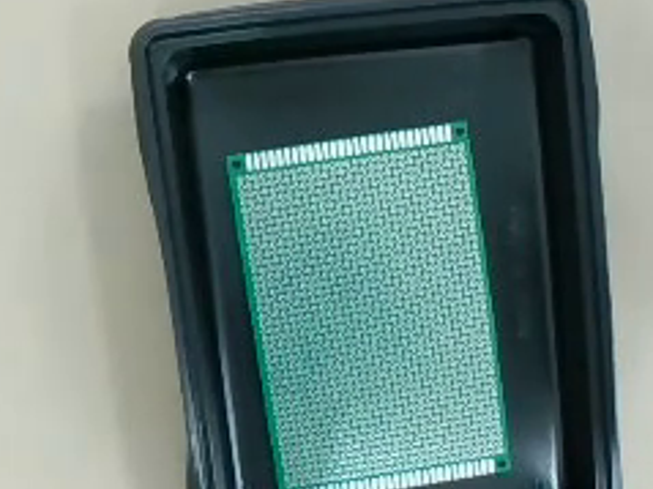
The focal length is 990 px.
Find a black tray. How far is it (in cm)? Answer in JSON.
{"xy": [484, 56], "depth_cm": 30.8}
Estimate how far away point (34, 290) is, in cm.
32.6
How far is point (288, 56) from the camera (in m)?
0.307
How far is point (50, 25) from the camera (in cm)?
31.4
